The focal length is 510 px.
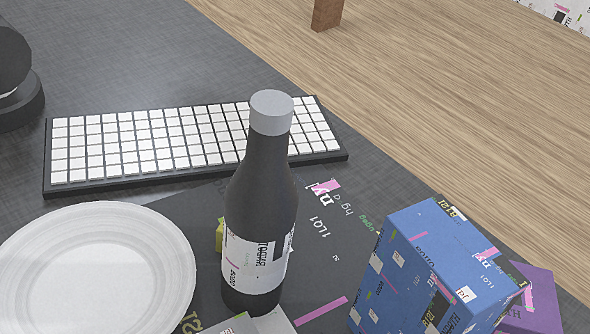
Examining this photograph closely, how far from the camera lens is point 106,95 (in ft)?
2.287

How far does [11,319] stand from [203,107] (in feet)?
1.112

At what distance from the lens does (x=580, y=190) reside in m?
1.917

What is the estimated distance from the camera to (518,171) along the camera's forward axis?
1952mm

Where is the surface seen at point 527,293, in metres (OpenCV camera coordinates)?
(0.232, 0.127, 0.510)

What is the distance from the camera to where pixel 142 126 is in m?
0.634

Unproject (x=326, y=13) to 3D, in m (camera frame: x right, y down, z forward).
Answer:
(0.154, -0.747, 2.484)

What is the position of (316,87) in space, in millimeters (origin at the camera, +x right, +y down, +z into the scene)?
(91, -342, 2193)

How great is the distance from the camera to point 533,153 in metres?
2.044

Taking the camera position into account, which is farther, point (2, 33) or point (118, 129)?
point (118, 129)

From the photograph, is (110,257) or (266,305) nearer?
(266,305)

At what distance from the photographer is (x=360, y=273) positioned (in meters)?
0.535

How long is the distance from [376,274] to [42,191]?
38.0 cm

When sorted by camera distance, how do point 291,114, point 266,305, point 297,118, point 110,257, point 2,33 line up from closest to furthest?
point 291,114 < point 266,305 < point 110,257 < point 2,33 < point 297,118

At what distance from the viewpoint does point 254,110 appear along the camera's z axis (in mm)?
339

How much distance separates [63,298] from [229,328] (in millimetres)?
161

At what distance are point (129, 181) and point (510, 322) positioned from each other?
16.57 inches

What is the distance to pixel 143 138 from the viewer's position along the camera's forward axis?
619mm

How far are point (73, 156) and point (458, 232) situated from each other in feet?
1.416

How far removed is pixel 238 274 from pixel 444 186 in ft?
4.998

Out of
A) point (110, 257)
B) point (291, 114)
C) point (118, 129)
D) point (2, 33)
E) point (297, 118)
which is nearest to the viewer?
point (291, 114)

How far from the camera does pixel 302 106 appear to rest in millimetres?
705

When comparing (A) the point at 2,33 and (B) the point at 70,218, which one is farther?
(A) the point at 2,33
